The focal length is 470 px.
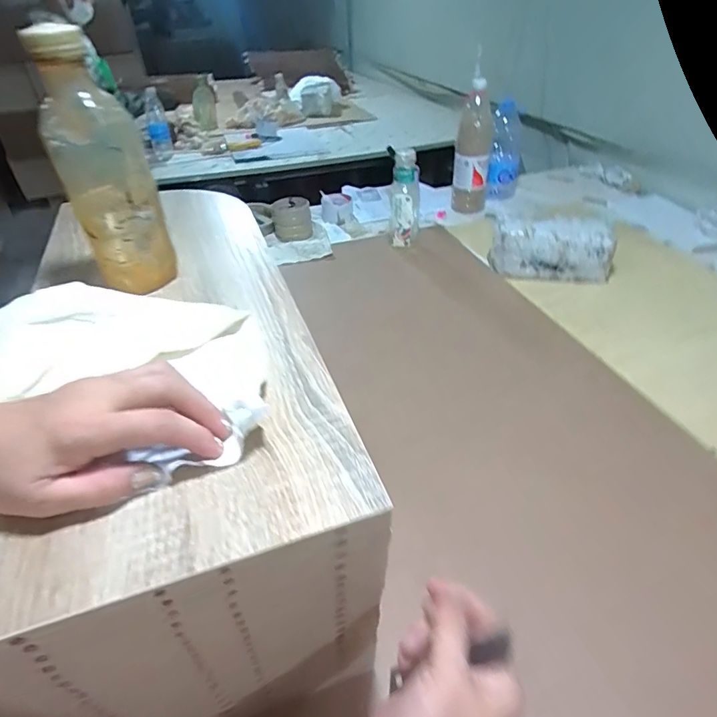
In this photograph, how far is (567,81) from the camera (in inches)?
69.62

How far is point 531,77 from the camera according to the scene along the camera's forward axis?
5.659 ft

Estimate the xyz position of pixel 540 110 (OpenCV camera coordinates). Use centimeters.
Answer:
(68.4, -93.3, 178.6)

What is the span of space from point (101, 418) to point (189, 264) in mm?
285

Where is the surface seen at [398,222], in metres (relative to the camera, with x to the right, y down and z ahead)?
(0.090, -0.304, 1.061)

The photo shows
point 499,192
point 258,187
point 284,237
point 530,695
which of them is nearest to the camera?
point 530,695

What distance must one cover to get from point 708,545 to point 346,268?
0.814 meters

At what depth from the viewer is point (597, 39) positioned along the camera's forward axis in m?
1.688

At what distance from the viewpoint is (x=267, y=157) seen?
1770 mm

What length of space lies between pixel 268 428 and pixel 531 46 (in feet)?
6.229

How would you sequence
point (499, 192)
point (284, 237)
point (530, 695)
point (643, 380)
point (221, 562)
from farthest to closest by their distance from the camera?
point (499, 192) → point (284, 237) → point (643, 380) → point (530, 695) → point (221, 562)

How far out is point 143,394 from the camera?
278 millimetres

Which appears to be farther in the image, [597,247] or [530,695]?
[597,247]

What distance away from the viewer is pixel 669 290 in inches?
35.87

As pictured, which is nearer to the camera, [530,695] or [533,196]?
[530,695]

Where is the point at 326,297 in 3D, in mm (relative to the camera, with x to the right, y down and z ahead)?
(-72, -135, 1050)

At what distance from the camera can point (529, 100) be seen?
69.88 inches

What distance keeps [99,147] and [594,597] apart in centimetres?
63.8

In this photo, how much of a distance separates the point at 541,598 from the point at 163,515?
0.437 m

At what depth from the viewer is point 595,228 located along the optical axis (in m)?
0.921

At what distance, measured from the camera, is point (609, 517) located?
1.751 ft

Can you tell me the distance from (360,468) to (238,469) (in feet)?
0.245

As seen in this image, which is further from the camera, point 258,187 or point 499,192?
point 258,187
